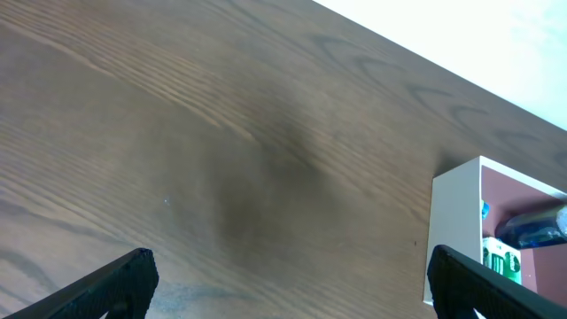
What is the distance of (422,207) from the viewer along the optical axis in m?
0.43

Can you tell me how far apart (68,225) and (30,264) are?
1.81 inches

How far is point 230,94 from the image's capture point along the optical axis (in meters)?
0.43

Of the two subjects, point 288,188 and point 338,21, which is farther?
point 338,21

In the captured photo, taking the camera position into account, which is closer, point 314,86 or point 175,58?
point 175,58

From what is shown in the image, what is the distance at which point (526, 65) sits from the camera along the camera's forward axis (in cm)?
52.4

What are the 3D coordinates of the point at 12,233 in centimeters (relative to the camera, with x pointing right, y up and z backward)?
(-28.1, -7.6, -29.3)

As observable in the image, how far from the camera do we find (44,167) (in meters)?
0.33

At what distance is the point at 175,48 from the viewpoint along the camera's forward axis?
0.44 metres

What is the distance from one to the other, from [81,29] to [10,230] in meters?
0.28

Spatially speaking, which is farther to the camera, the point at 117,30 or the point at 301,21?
the point at 301,21

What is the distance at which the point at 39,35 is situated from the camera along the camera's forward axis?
0.39 m

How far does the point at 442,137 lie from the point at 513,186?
132 millimetres

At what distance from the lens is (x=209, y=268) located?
0.33 m

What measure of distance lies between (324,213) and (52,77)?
399 millimetres

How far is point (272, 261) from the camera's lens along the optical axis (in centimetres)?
34.9

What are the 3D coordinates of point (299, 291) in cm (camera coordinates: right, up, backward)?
(1.5, -15.8, -34.3)
